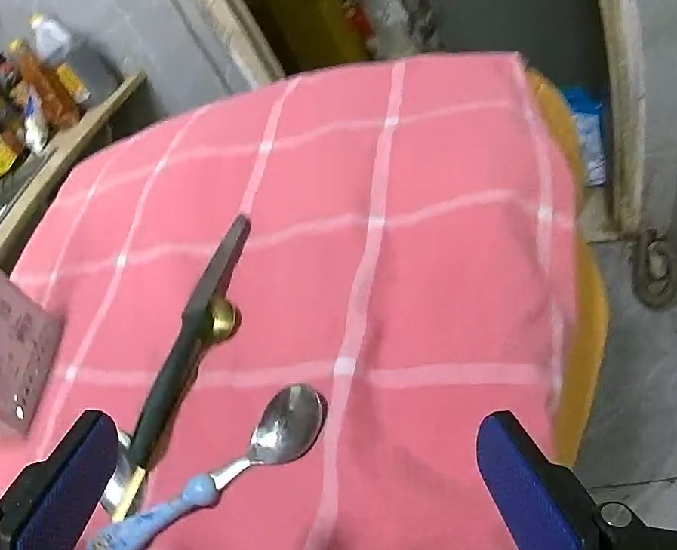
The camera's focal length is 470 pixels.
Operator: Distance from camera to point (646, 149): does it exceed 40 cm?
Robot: Yes.
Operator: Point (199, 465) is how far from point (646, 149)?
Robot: 99.8 cm.
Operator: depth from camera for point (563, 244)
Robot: 23.3 cm.
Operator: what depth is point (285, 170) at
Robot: 34.3 cm.
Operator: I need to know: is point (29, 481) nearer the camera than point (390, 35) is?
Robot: Yes.
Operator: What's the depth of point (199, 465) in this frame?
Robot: 21.0 cm.
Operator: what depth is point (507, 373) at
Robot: 18.6 cm.
